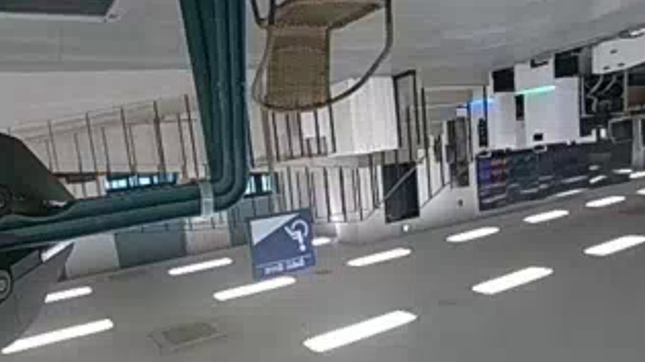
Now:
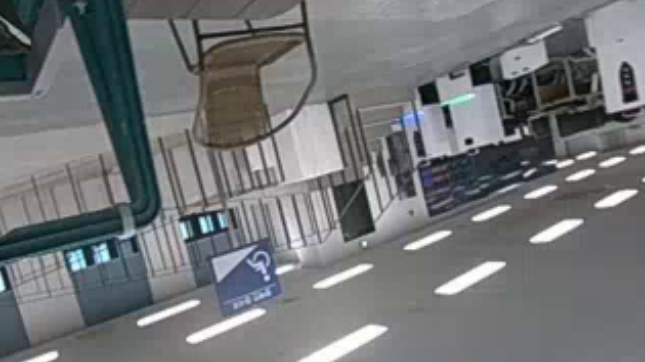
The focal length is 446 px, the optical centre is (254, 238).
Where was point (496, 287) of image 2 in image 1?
[537, 293]
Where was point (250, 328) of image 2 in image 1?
[278, 294]
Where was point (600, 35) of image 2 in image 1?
out of view
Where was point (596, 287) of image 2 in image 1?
out of view
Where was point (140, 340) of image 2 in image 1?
[170, 289]
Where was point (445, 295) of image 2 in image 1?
[482, 293]
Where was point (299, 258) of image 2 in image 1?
[338, 233]
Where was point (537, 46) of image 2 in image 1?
[640, 39]
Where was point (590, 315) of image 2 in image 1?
[638, 340]
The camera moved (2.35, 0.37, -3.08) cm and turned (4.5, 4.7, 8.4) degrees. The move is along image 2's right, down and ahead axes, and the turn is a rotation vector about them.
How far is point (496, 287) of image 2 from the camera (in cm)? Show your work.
In image 1: (537, 293)
Lens distortion: small
Without the rotation = (537, 293) rotated by (-4.5, -4.7, -8.4) degrees = (498, 287)
Parallax in x = 498 - 496 = 2 px, too small to triangulate
Depth by eye ~ 487.3 cm
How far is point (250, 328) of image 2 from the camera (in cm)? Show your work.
In image 1: (278, 294)
Lens distortion: small
Without the rotation = (278, 294) rotated by (-4.5, -4.7, -8.4) degrees = (252, 328)
Parallax in x = 252 - 250 = 2 px, too small to triangulate
Depth by eye ~ 584.2 cm
